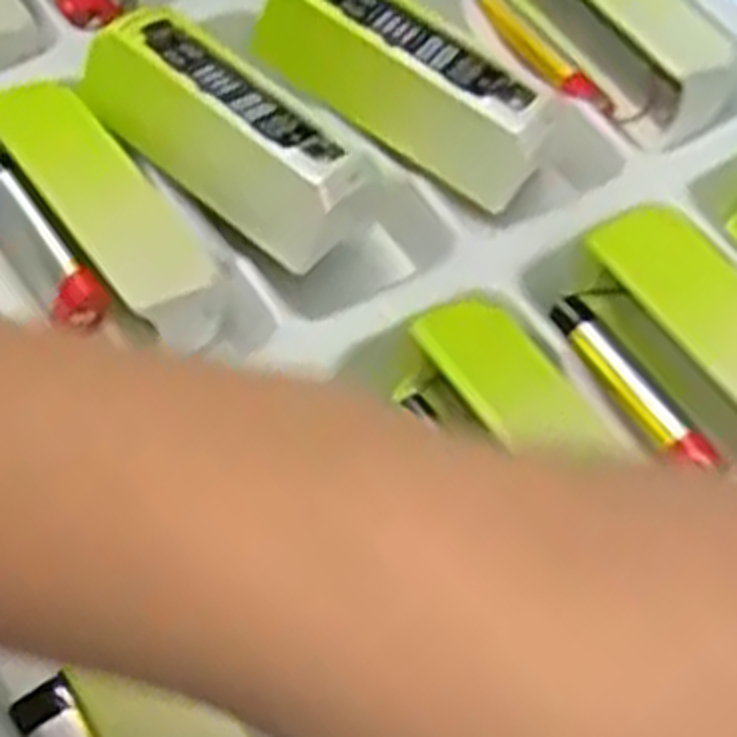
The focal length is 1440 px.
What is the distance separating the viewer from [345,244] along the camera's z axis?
1.153 ft

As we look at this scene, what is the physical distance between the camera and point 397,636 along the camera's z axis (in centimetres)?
16.5

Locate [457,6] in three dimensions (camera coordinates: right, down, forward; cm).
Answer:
(2.3, -9.7, 40.0)

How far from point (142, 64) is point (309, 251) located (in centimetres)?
6.3

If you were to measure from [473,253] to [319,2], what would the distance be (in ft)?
0.24

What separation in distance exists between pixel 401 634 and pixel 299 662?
12mm

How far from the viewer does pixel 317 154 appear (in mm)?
342

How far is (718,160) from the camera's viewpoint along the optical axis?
1.206 ft

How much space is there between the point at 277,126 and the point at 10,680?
0.14 metres

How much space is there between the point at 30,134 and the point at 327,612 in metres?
0.24

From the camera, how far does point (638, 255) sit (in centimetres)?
34.8

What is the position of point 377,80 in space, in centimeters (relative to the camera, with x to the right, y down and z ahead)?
(0.2, -7.0, 36.3)

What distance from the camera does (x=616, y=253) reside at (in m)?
0.35

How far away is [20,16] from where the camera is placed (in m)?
0.39

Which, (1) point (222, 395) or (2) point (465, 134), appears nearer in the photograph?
(1) point (222, 395)

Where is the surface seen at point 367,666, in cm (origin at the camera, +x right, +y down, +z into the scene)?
(0.0, 3.4, 16.5)

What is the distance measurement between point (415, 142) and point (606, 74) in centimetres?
9.4

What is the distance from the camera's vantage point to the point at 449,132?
1.185ft

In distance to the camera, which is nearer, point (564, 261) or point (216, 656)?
point (216, 656)

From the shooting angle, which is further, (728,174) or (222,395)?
(728,174)

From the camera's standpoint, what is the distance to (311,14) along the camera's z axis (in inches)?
14.27
